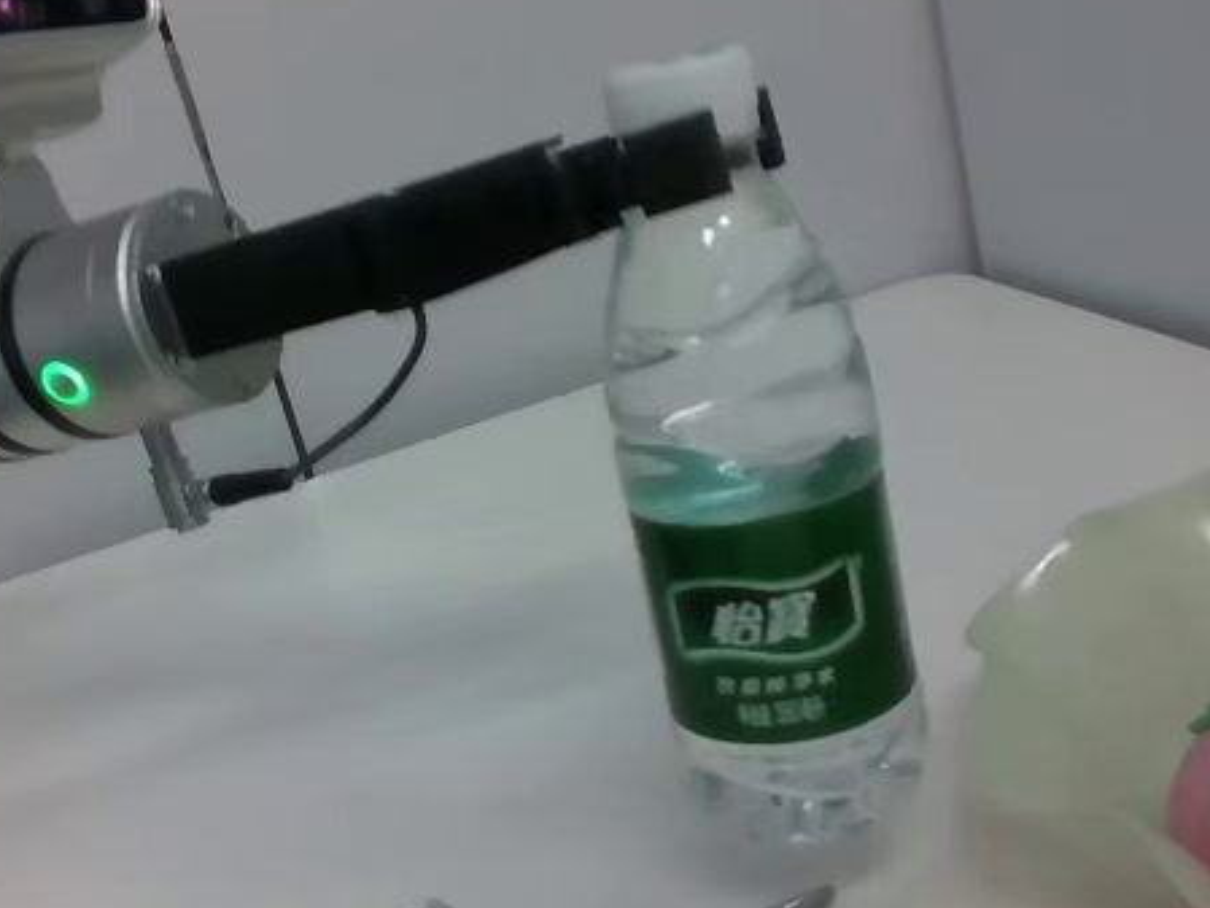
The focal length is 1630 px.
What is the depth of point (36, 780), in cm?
57.6
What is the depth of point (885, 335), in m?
0.802
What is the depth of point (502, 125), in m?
0.798
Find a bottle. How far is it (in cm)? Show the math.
Pixel: (742, 405)
Opposite edges: (622, 492), (880, 449)
Apparent size = sqrt((880 - 622)^2 + (492 - 449)^2) = 262 px
Actual size: about 6.0 cm
Depth = focal length * actual size / apparent size = 1630 * 6.0 / 262 = 37.3 cm
